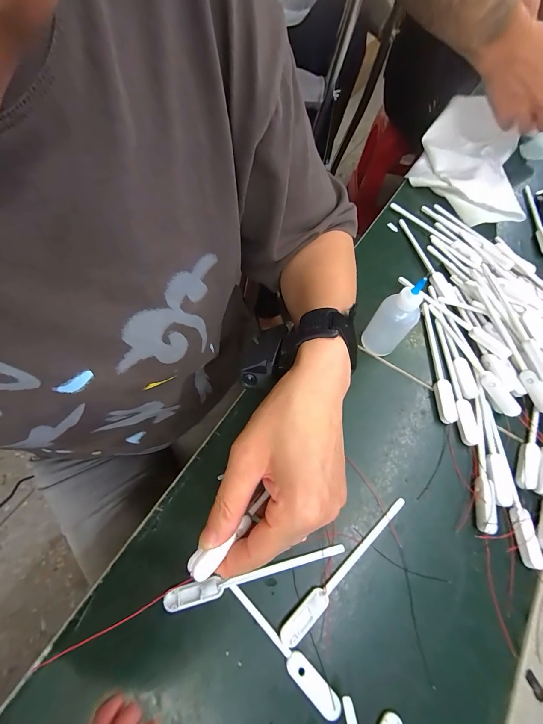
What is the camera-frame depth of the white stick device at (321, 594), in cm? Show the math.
Opposite edges: (402, 498), (282, 644)
Real size across the view ≈ 15.6 cm
Size in pixels = √((402 − 282)² + (644 − 498)²) = 189 px
Focal length ≈ 310 px
Depth = focal length × real size / size in pixels = 310 × 15.6 / 189 = 25.6 cm
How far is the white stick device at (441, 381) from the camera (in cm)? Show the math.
Opposite edges: (425, 304), (450, 424)
Real size across the view ≈ 13.5 cm
Size in pixels = √((450 − 425)² + (424 − 304)²) = 123 px
Depth = focal length × real size / size in pixels = 310 × 13.5 / 123 = 34.0 cm
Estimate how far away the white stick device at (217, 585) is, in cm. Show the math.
Opposite edges: (162, 603), (343, 546)
Real size across the view ≈ 15.2 cm
Size in pixels = √((343 − 162)² + (603 − 546)²) = 190 px
Depth = focal length × real size / size in pixels = 310 × 15.2 / 190 = 24.8 cm
